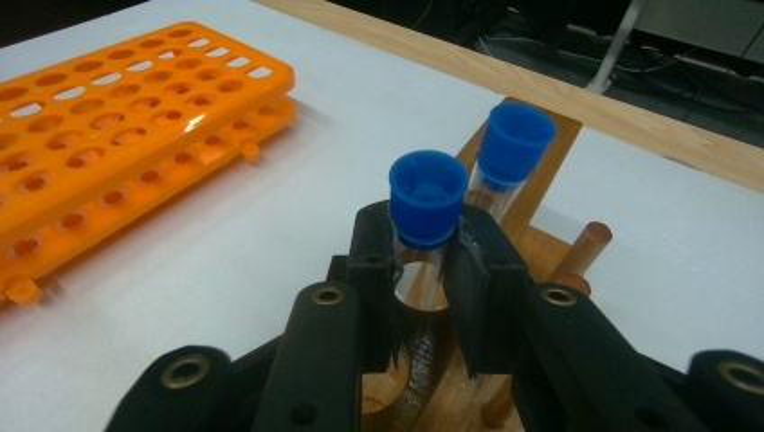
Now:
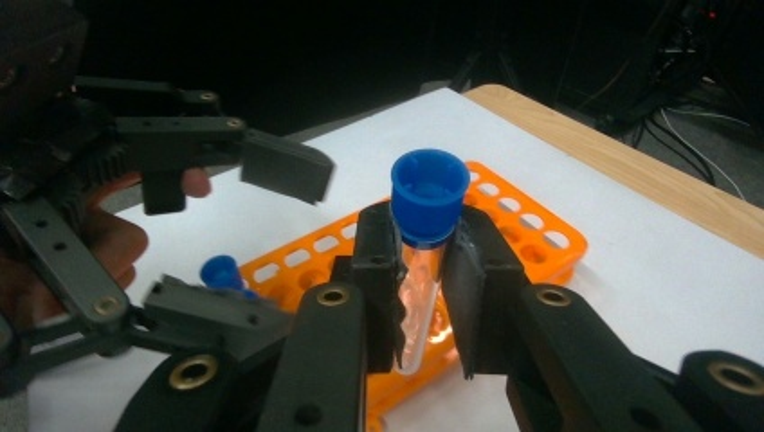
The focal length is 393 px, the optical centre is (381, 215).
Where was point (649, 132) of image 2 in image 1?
hidden
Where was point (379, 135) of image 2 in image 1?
[113, 31]
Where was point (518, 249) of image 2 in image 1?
[214, 85]
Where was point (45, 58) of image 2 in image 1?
out of view
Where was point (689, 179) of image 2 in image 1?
[439, 42]
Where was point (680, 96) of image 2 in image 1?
[492, 24]
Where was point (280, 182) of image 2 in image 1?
out of view
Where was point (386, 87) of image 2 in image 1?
hidden
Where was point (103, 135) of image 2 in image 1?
out of view
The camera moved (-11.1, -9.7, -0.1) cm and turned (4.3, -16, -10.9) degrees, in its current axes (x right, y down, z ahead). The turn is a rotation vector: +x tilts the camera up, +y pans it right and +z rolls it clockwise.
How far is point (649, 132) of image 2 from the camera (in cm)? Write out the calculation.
In image 1: hidden, so can't triangulate
Estimated depth ≈ 155.4 cm
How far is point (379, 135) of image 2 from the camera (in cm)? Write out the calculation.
In image 1: (113, 31)
Lens distortion: small
With the camera's turn undone = (113, 31) rotated by (-4.3, 16, 10.9) degrees = (286, 55)
Parallax in x = 286 - 379 = -93 px
Pixels from centre = 286 - 381 = -95 px
Depth = (focal length · move right - pixels from centre · move ahead) / parallax = (393 · (-11.1) - (-95) · (-0.1)) / (-93) = (-4362.3 - 9.5) / (-93) = -4371.8 / (-93) = 47.0 cm
